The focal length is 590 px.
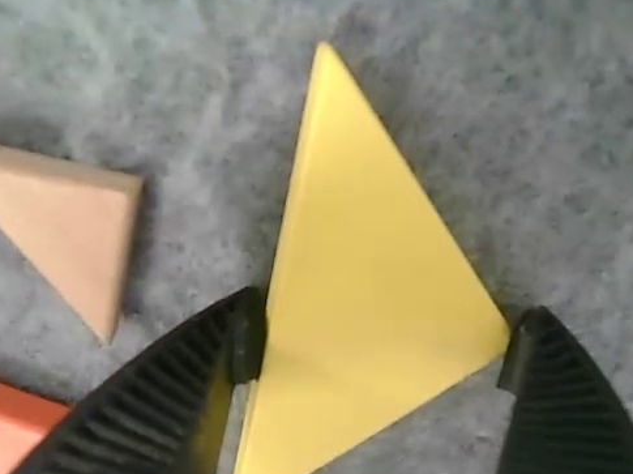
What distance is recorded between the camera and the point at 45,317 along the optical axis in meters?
0.12

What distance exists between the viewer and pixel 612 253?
0.391 feet

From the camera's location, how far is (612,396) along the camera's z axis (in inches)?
3.83

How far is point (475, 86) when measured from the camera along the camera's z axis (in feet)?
0.34

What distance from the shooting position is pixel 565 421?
9.3 centimetres

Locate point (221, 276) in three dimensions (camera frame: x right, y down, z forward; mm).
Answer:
(-19, 8, 119)

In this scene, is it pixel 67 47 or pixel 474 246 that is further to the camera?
pixel 474 246

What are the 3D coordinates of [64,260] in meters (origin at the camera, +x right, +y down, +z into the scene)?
(-0.046, 0.004, 0.106)

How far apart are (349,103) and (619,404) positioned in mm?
62

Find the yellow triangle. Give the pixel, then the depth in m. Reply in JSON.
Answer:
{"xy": [364, 294], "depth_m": 0.110}

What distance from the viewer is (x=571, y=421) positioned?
0.304 feet

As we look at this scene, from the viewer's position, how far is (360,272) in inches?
4.25

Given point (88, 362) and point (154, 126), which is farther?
point (88, 362)

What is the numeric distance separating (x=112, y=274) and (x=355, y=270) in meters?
0.04

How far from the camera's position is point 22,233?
0.10m

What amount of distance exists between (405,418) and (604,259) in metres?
0.05
